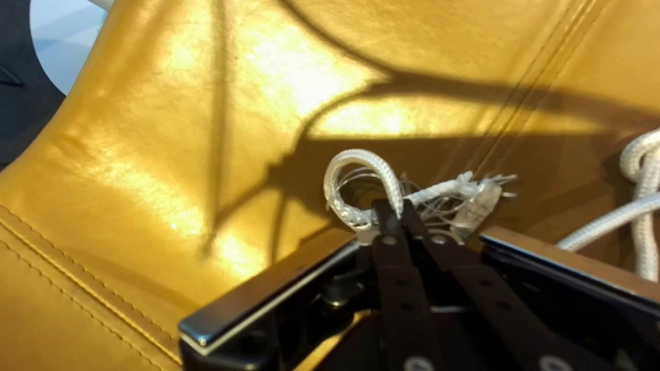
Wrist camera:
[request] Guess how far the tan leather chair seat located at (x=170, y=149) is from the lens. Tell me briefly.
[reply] Somewhere near 204 mm.
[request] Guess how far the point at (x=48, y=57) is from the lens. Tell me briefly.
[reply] Somewhere near 1117 mm.
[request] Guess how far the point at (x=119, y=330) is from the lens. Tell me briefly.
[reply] Somewhere near 186 mm.
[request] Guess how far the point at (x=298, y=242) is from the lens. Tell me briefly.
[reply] Somewhere near 195 mm.
